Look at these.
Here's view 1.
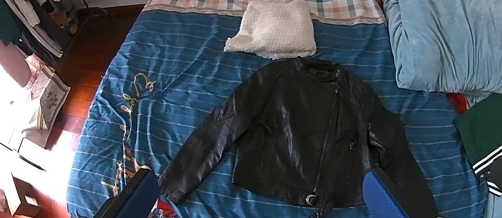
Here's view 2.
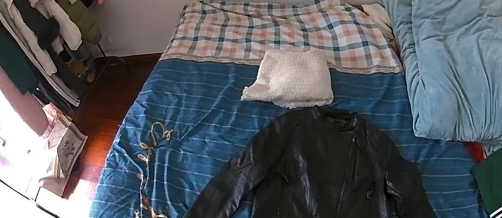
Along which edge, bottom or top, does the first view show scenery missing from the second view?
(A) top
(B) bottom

(B)

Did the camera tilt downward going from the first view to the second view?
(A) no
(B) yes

(A)

